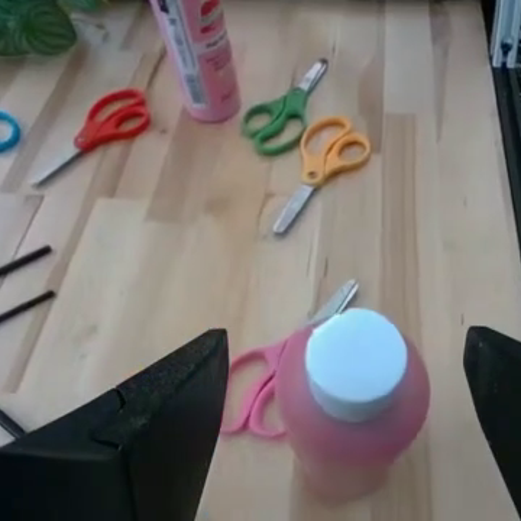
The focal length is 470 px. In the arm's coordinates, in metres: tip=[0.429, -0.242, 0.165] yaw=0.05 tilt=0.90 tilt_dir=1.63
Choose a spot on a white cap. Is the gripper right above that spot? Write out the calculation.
White cap: pixel (356, 348)
Spot straight below the gripper: (345, 369)
Gap right in the image ≈ 0.003 m
Gap up in the image ≈ 0.006 m
Image right, in the arm's axes = (cos(yaw), sin(yaw)) = (cos(0.05), sin(0.05)) = (0.999, 0.050)
Image up, in the arm's axes = (-sin(yaw), cos(yaw)) = (-0.050, 0.999)
Move = gap right × image right + gap up × image up = 0.003 × (0.999, 0.050) + 0.006 × (-0.050, 0.999) = (0.003, 0.006) m
Target = tip + move = (0.429, -0.242) + (0.003, 0.006) = (0.432, -0.236) m
Length of the move = √(0.003² + 0.006²) = 0.007 m
Lined up (within 0.02 m)? 0.007 < 0.02, so yes
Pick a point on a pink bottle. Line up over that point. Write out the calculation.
Pink bottle: pixel (216, 86)
Spot straight below the gripper: (345, 369)
Gap right in the image ≈ -0.084 m
Gap up in the image ≈ 0.280 m
Image right, in the arm's axes = (cos(yaw), sin(yaw)) = (cos(0.05), sin(0.05)) = (0.999, 0.050)
Image up, in the arm's axes = (-sin(yaw), cos(yaw)) = (-0.050, 0.999)
Move = gap right × image right + gap up × image up = -0.084 × (0.999, 0.050) + 0.280 × (-0.050, 0.999) = (-0.098, 0.276) m
Target = tip + move = (0.429, -0.242) + (-0.098, 0.276) = (0.331, 0.034) m
Length of the move = √((-0.098)² + 0.276²) = 0.293 m
Lined up to begin with (within 0.02 m)? 0.293 ≥ 0.02, so no
